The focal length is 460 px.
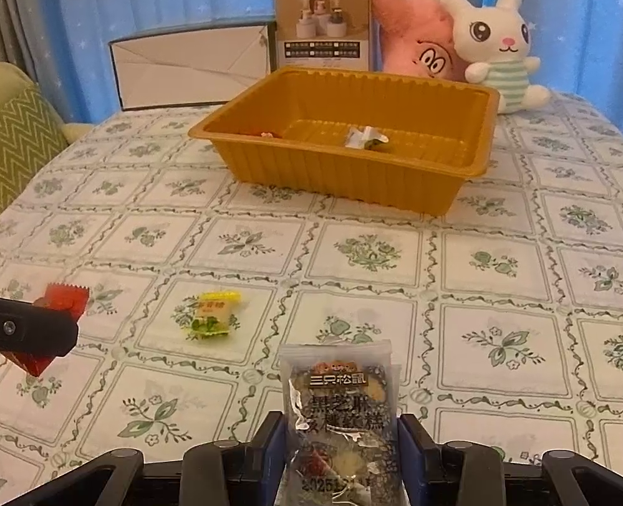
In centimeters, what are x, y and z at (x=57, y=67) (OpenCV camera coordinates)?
(-84.2, -63.7, 129.6)

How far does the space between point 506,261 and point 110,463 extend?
13.09 inches

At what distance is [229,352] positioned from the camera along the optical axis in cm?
29.4

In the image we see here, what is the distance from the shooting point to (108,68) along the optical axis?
125.4cm

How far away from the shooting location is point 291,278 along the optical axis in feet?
1.15

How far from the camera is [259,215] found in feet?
1.39

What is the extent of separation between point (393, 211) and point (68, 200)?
36.4cm

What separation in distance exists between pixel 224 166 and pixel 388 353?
0.40m

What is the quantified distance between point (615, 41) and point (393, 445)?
89.6 centimetres

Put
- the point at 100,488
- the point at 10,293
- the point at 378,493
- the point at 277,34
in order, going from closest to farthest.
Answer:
the point at 100,488
the point at 378,493
the point at 10,293
the point at 277,34

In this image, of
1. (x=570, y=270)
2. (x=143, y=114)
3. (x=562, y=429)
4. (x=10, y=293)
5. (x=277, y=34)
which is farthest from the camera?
(x=143, y=114)

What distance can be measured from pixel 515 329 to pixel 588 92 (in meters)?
0.71

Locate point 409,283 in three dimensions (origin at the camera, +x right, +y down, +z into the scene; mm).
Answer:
(71, 22, 335)

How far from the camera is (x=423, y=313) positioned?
1.014 feet

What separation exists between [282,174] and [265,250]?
95 mm

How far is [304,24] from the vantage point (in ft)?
2.02

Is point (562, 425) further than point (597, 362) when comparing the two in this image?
No

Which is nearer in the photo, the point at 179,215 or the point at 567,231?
the point at 567,231

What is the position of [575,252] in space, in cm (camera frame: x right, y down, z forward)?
(22.4, -0.6, 35.4)

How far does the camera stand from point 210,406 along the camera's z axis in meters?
0.26

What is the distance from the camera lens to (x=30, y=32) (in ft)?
4.00

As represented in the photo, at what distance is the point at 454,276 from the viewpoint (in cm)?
33.7

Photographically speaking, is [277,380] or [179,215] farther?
[179,215]
